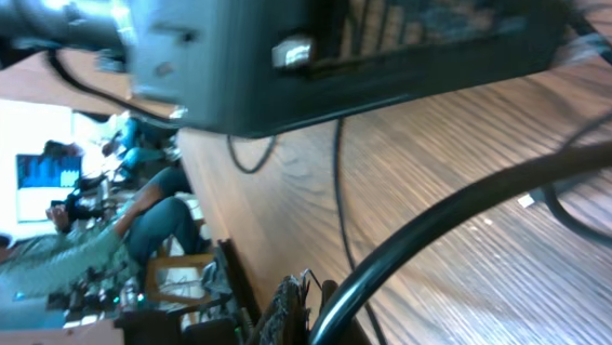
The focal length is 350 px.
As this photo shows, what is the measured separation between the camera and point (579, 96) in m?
0.164

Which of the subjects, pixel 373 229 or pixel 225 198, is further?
pixel 225 198

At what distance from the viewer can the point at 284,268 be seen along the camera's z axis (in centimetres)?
39.4

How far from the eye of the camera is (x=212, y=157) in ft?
2.044

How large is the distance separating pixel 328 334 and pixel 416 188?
0.196m

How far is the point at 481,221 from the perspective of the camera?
204mm

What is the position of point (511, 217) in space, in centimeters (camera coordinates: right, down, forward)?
(11.3, 2.5, 18.8)

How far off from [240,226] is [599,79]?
1.419 ft

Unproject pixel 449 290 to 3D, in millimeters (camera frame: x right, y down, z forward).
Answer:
(91, 75, 220)

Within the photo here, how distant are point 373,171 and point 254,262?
24.6 centimetres

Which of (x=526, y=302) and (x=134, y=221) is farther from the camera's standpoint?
(x=134, y=221)

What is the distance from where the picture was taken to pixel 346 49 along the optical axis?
7.5 cm

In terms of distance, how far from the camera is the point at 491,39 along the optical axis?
0.254 feet

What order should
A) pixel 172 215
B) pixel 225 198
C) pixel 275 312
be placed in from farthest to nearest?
pixel 172 215 → pixel 225 198 → pixel 275 312

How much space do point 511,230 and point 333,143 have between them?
0.571ft

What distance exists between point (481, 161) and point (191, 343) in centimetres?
34.8

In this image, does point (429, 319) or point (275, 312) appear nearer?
point (275, 312)

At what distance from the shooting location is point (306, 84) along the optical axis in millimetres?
75

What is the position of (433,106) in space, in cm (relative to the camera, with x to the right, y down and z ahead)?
(8.7, -4.5, 23.5)

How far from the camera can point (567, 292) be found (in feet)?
0.543

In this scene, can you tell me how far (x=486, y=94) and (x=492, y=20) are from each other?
143mm

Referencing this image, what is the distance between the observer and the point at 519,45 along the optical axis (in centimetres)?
7.9

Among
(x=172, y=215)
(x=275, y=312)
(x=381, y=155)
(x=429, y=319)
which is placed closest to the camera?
(x=275, y=312)
